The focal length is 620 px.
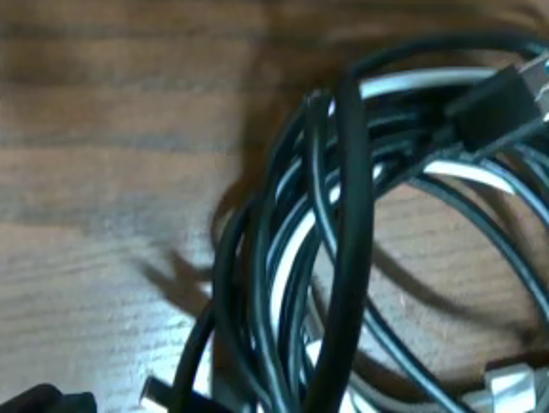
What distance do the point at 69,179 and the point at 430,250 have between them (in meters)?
0.094

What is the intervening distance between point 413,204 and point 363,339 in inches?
1.59

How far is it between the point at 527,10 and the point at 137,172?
10.7 centimetres

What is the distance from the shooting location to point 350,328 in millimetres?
75

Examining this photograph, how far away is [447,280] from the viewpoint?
170mm

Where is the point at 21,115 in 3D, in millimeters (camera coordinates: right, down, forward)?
(-57, -21, 148)

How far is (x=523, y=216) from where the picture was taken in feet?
0.551

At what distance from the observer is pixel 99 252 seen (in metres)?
0.158

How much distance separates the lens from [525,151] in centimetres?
14.2

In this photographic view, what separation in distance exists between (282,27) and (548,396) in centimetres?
12.4

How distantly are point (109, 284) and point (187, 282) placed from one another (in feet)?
0.062

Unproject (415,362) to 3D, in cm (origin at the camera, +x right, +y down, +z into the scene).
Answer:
(3.4, 3.7, 14.4)

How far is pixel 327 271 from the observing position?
0.165 metres

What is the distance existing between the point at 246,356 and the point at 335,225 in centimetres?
3.7

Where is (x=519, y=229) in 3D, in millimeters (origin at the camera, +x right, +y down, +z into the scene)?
(70, 7, 169)

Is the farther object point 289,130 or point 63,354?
point 63,354

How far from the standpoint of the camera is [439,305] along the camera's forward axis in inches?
6.76

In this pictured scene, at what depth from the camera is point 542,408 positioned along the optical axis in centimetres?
16.5

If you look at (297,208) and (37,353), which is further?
(37,353)

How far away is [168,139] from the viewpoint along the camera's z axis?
153 mm

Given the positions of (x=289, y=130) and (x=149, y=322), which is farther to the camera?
(x=149, y=322)
